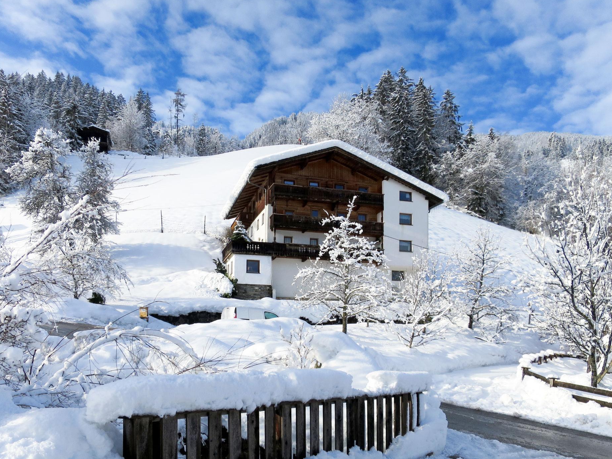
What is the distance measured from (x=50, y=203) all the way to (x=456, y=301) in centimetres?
2755

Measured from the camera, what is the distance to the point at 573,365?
21310 mm

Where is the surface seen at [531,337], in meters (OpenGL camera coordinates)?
(14.35, -6.87, -28.80)

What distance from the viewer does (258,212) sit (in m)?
37.7

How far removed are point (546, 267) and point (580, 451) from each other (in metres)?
7.79

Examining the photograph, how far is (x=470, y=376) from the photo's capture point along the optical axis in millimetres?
18445

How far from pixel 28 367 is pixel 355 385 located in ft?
17.0

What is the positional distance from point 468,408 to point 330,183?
24.1m

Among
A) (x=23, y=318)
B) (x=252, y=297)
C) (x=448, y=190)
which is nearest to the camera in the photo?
(x=23, y=318)

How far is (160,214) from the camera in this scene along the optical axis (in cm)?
4884

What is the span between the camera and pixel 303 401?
15.2 feet

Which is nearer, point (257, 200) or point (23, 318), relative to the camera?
point (23, 318)

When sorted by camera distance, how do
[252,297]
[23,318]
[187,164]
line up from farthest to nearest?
[187,164] → [252,297] → [23,318]

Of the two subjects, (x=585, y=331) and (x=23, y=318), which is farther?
(x=585, y=331)

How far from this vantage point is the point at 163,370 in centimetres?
560

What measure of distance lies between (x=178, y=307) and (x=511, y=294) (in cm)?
2104

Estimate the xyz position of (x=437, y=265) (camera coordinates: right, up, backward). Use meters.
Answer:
(9.44, -2.55, -32.27)

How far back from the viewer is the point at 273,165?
3287cm

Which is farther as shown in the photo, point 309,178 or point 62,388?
point 309,178

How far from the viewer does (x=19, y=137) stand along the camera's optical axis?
5564cm

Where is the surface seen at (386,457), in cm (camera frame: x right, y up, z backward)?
(105, -296, -590)

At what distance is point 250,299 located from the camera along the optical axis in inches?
1207

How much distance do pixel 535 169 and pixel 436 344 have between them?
60.8 meters
